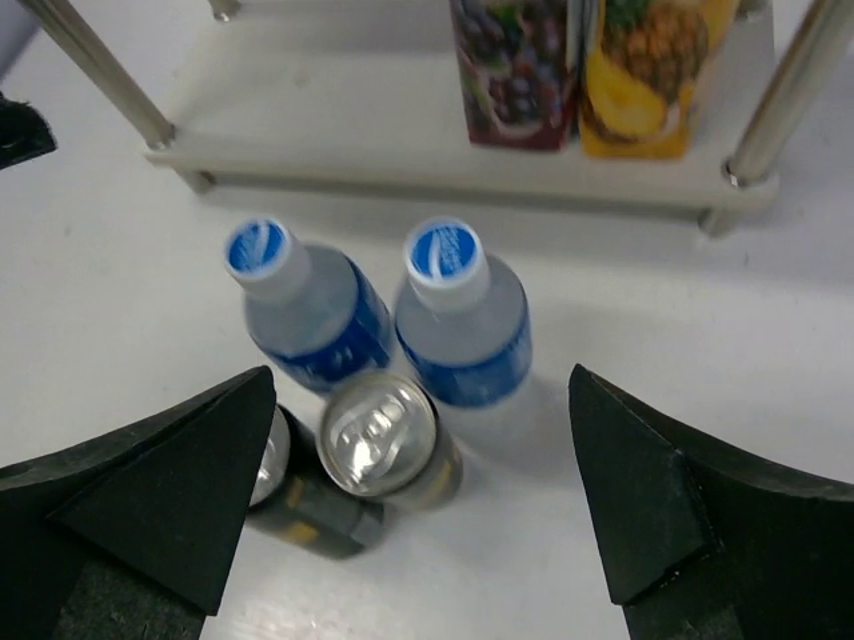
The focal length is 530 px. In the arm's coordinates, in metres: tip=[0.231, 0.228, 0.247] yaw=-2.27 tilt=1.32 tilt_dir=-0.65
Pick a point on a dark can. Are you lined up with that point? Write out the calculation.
Dark can: pixel (387, 450)
Spot straight below the gripper: (500, 489)
Offset right in the picture ≈ -0.036 m
Offset up in the picture ≈ 0.000 m
Picture right, in the arm's axes = (cos(yaw), sin(yaw)) = (cos(-2.27), sin(-2.27)) = (-0.644, -0.765)
Picture up, in the arm's axes = (-sin(yaw), cos(yaw)) = (0.765, -0.644)
Move = offset right × picture right + offset up × picture up = -0.036 × (-0.644, -0.765) + 0.000 × (0.765, -0.644) = (0.023, 0.028) m
Target = tip + move = (0.231, 0.228) + (0.023, 0.028) = (0.254, 0.256) m
Length of the move = √(0.023² + 0.028²) = 0.036 m
Lined up (within 0.02 m)? 0.036 ≥ 0.02, so no
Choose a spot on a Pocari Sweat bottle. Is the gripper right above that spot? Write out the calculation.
Pocari Sweat bottle: pixel (315, 314)
Spot straight below the gripper: (500, 489)
Offset right in the picture ≈ -0.060 m
Offset up in the picture ≈ 0.053 m
Picture right, in the arm's axes = (cos(yaw), sin(yaw)) = (cos(-2.27), sin(-2.27)) = (-0.644, -0.765)
Picture up, in the arm's axes = (-sin(yaw), cos(yaw)) = (0.765, -0.644)
Move = offset right × picture right + offset up × picture up = -0.060 × (-0.644, -0.765) + 0.053 × (0.765, -0.644) = (0.079, 0.012) m
Target = tip + move = (0.231, 0.228) + (0.079, 0.012) = (0.310, 0.240) m
Length of the move = √(0.079² + 0.012²) = 0.080 m
Lined up (within 0.02 m)? 0.080 ≥ 0.02, so no
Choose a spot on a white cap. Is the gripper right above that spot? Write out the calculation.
White cap: pixel (446, 259)
Spot straight below the gripper: (500, 489)
Offset right in the picture ≈ 0.003 m
Offset up in the picture ≈ 0.057 m
Picture right, in the arm's axes = (cos(yaw), sin(yaw)) = (cos(-2.27), sin(-2.27)) = (-0.644, -0.765)
Picture up, in the arm's axes = (-sin(yaw), cos(yaw)) = (0.765, -0.644)
Move = offset right × picture right + offset up × picture up = 0.003 × (-0.644, -0.765) + 0.057 × (0.765, -0.644) = (0.042, -0.039) m
Target = tip + move = (0.231, 0.228) + (0.042, -0.039) = (0.273, 0.189) m
Length of the move = √(0.042² + (-0.039)²) = 0.057 m
Lined up (within 0.02 m)? 0.057 ≥ 0.02, so no
